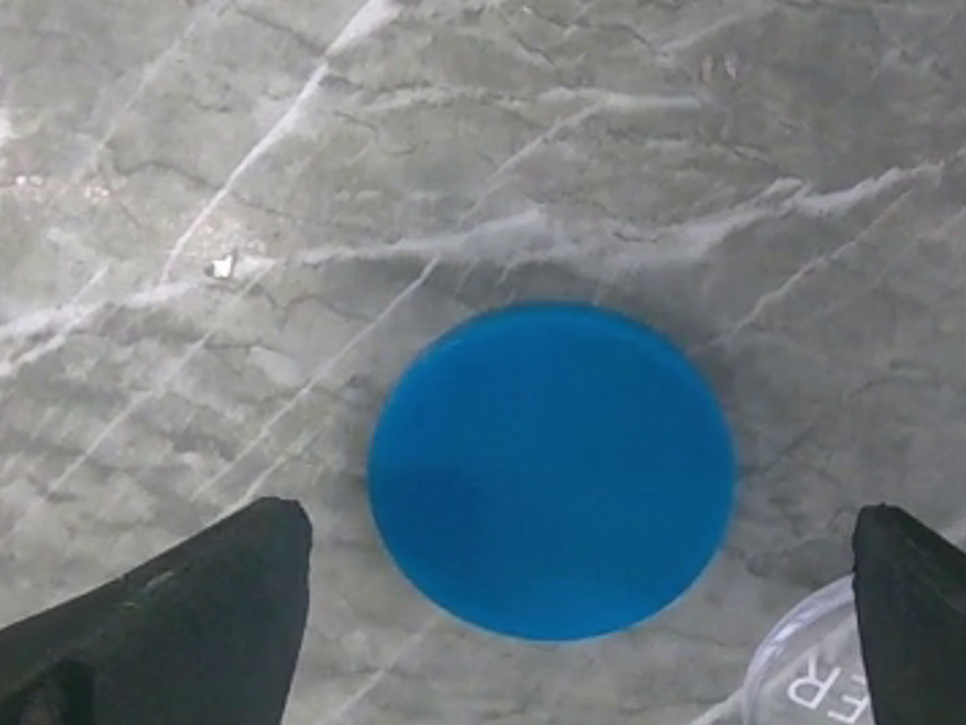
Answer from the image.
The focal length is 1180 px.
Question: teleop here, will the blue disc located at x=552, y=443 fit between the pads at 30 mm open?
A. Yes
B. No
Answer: B. No

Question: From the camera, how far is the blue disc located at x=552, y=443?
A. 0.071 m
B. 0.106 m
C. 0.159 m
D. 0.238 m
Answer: C. 0.159 m

